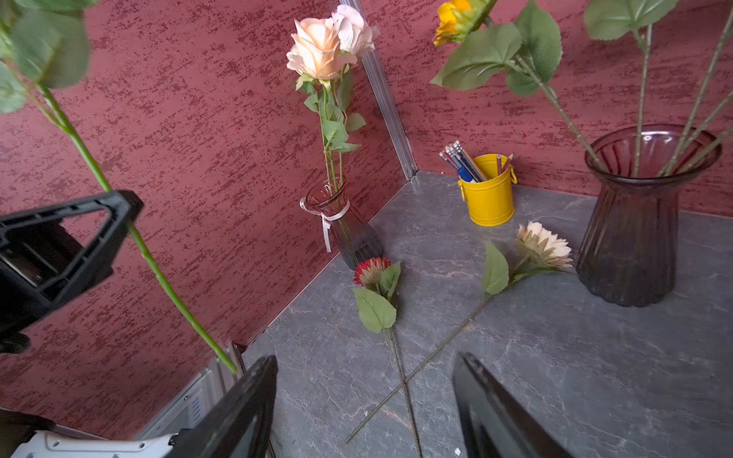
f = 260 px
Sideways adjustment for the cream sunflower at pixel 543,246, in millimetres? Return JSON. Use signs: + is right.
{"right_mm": 291}
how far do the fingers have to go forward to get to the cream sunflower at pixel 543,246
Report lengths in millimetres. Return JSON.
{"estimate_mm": 297}
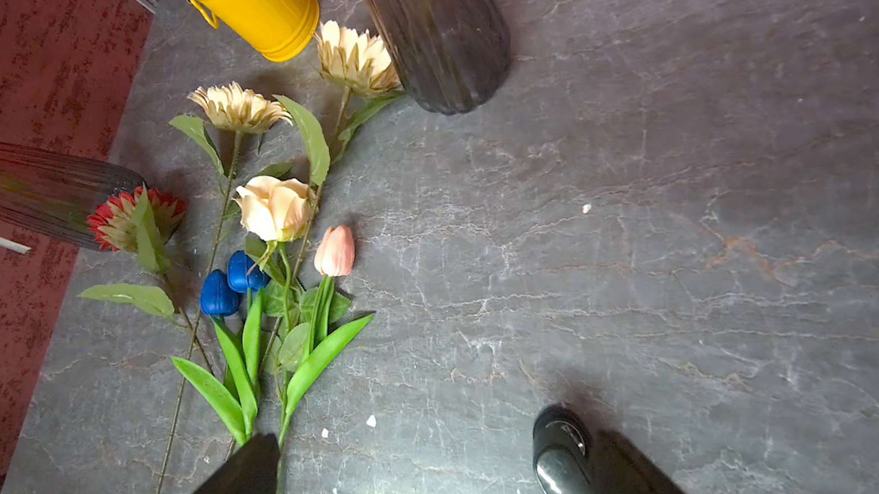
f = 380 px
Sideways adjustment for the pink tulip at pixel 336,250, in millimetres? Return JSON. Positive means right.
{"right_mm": -85}
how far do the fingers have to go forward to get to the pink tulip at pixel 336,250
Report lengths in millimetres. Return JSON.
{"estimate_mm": 235}
